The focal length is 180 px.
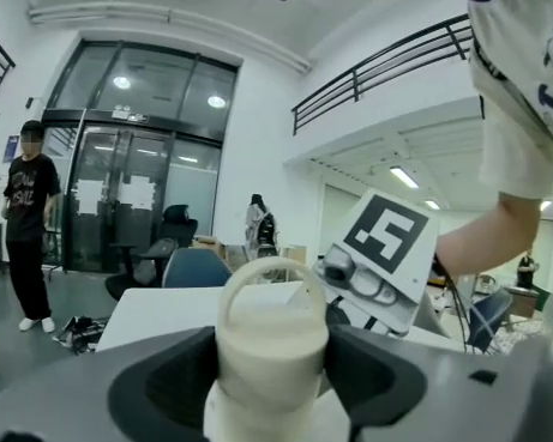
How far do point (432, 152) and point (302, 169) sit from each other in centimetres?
255.4

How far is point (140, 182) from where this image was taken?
2592 millimetres

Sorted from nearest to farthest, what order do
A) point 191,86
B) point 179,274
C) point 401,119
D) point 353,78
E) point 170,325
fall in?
1. point 170,325
2. point 179,274
3. point 401,119
4. point 353,78
5. point 191,86

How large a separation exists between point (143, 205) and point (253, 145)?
2277mm

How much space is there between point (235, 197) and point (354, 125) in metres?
2.243

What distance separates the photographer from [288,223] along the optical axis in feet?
12.413

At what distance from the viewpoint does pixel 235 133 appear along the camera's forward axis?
127.13 inches

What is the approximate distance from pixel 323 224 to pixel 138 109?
4572 millimetres

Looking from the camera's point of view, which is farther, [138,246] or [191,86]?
[191,86]

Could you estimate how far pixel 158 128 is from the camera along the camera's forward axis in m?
2.675

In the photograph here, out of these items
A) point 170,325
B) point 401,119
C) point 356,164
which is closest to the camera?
point 170,325

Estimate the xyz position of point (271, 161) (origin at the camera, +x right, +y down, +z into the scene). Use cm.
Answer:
(-9.4, -121.7, 358.4)

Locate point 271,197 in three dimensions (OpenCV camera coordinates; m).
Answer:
(-0.095, -0.481, 3.588)

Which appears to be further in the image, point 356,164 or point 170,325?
point 356,164

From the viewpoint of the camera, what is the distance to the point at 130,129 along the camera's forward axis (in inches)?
96.10

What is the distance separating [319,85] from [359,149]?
160.9cm

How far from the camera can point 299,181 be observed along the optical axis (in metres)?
3.924

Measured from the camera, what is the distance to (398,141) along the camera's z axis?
2.331 m

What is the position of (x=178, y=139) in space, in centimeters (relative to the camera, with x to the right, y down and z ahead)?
(-177.1, -151.9, 292.9)

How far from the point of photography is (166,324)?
32.5 centimetres

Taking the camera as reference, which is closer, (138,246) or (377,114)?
(377,114)

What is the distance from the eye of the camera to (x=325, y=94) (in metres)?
3.020

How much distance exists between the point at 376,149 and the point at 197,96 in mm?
3529
